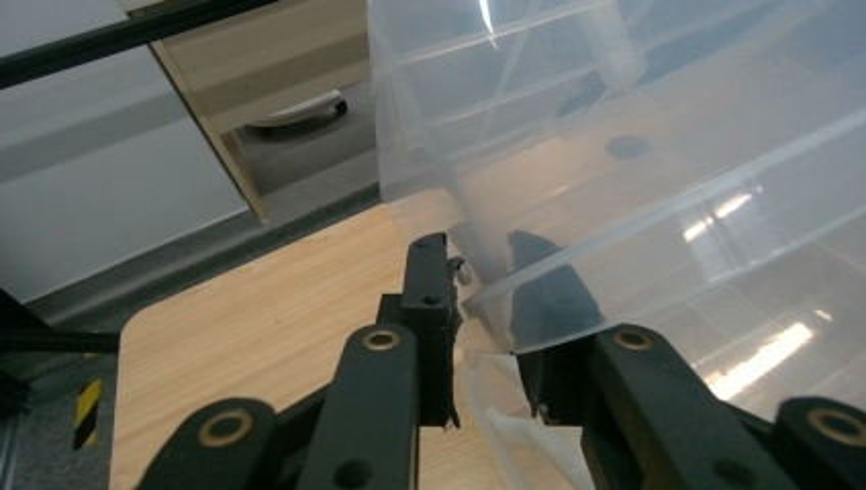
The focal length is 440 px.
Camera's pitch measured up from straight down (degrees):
46
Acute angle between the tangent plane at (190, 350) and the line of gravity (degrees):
90
